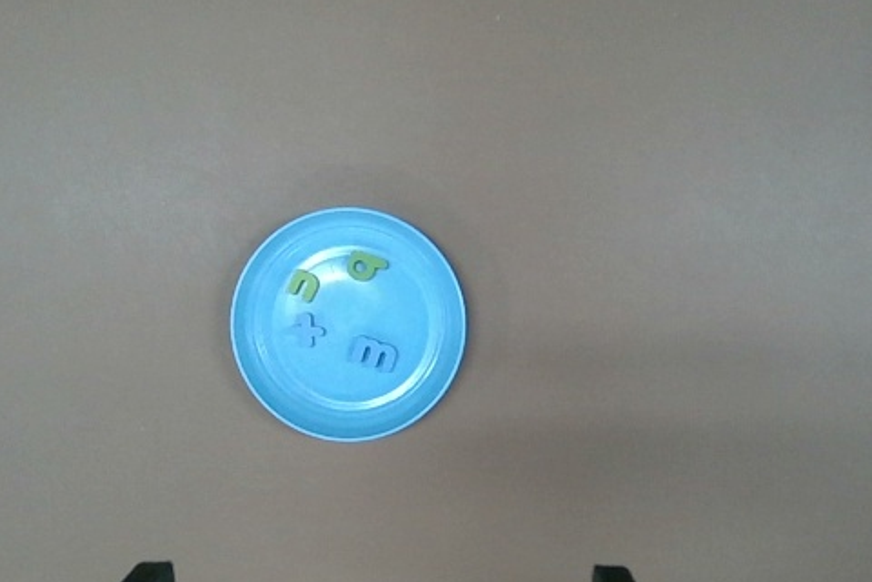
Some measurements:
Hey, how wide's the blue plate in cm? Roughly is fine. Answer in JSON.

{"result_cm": 20}

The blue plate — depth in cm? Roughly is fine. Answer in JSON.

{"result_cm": 62}

